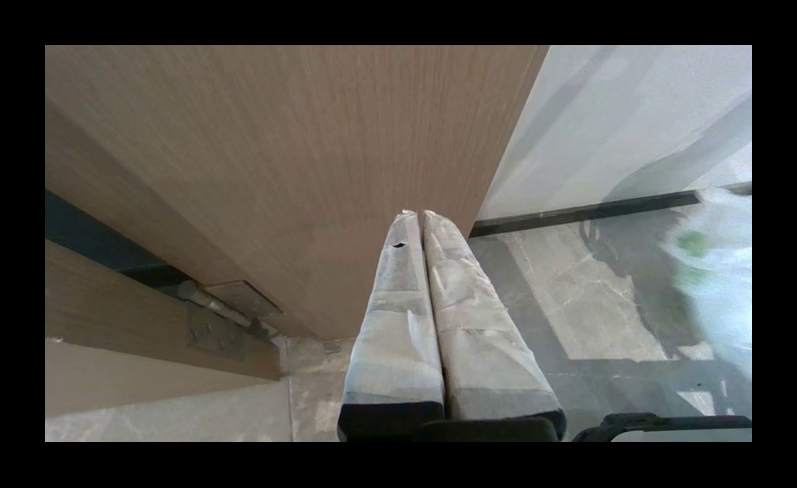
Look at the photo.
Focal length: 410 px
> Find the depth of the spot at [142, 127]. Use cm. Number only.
16.1
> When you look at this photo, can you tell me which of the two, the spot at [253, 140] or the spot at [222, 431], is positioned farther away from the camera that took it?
spot at [222, 431]
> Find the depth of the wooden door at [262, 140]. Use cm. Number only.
17.8
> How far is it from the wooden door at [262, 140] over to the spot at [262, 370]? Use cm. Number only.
47.4
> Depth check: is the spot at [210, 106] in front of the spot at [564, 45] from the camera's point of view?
Yes.
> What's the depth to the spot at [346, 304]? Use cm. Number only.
49.8
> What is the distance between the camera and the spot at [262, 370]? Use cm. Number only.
57.3
